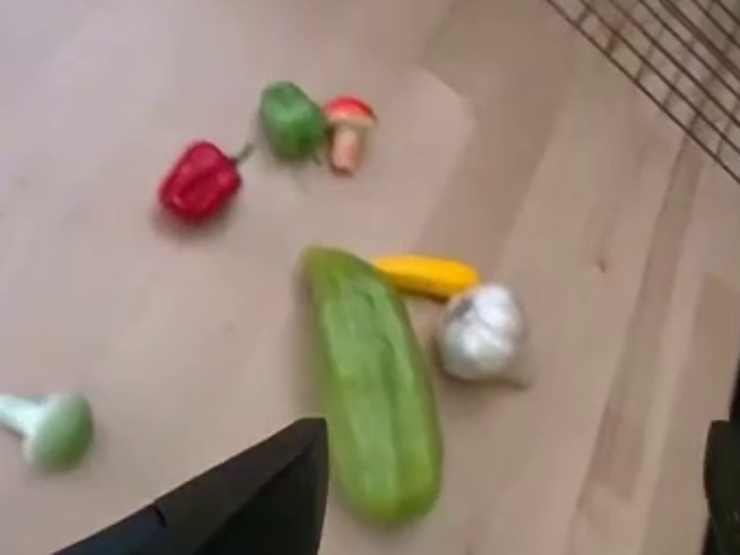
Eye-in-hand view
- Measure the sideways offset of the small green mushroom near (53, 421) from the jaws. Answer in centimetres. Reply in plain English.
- The side-to-side move that centers the gripper on the small green mushroom near (53, 421) is 15.2 cm left.
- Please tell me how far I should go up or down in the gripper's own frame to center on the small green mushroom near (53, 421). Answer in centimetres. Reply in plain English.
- In the end effector's frame, the vertical correction needed to align with the small green mushroom near (53, 421) is 6.0 cm down.
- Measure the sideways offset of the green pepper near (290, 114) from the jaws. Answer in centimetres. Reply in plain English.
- The side-to-side move that centers the gripper on the green pepper near (290, 114) is 8.2 cm left.
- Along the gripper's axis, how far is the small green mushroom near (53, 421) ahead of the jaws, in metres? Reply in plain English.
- Along the gripper's pointing direction, the small green mushroom near (53, 421) lies ahead of the fingertips by 0.134 m.
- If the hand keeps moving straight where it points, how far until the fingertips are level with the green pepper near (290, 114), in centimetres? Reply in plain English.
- Ignoring sideways offset, the green pepper near (290, 114) is ahead of the fingertips along the approach axis by 25.6 cm.
